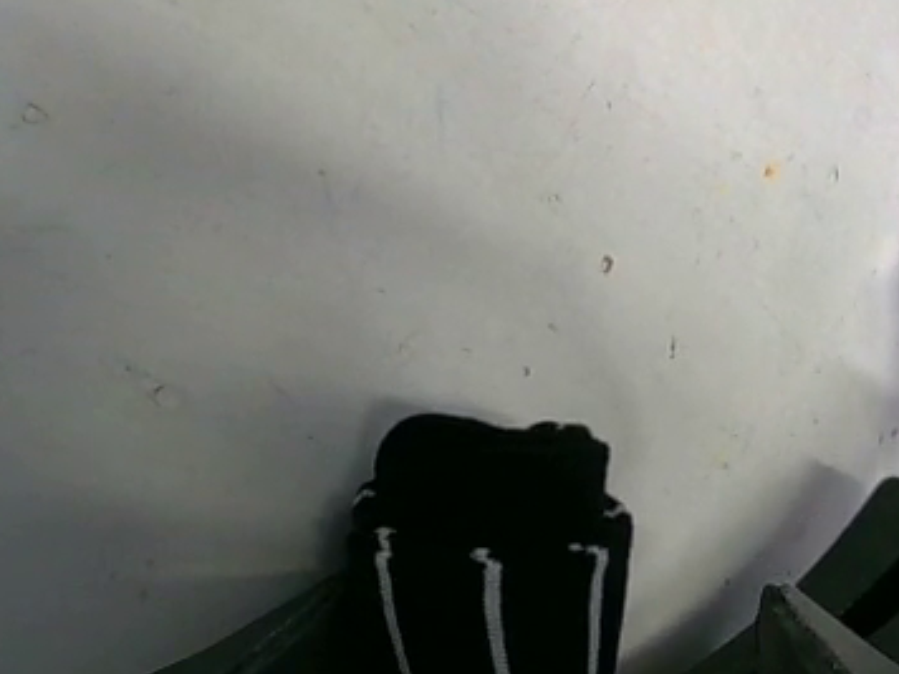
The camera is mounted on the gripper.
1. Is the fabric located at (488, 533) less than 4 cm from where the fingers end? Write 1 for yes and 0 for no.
1
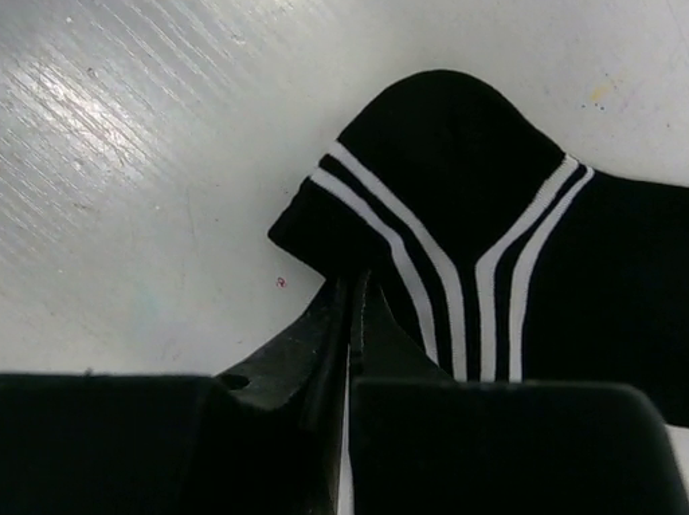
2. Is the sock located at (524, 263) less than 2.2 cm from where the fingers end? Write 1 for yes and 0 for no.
0
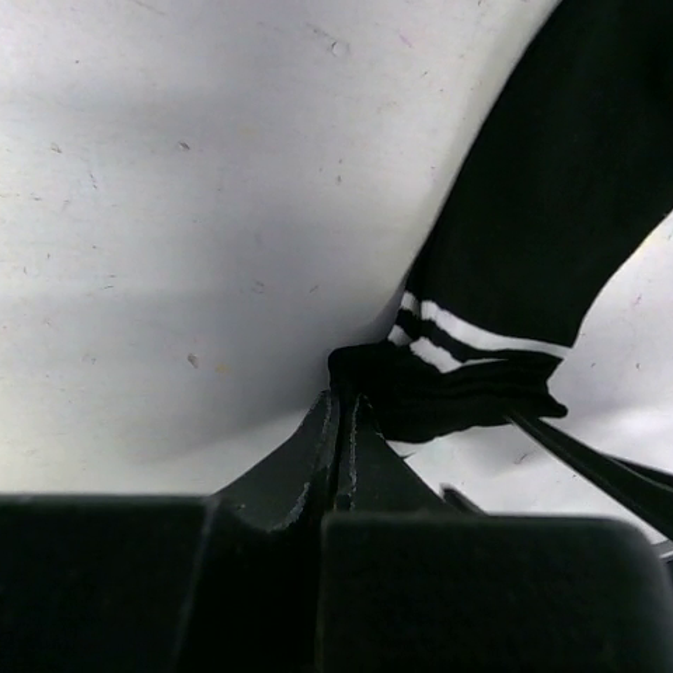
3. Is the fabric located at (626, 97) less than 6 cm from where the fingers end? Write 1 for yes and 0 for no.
0
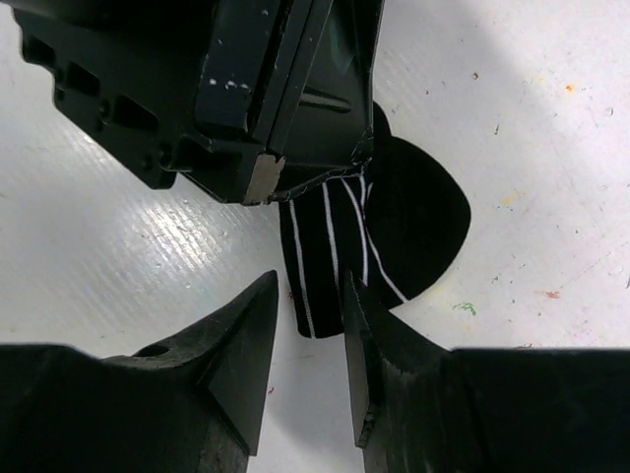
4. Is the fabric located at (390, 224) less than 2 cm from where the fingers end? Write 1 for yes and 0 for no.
0
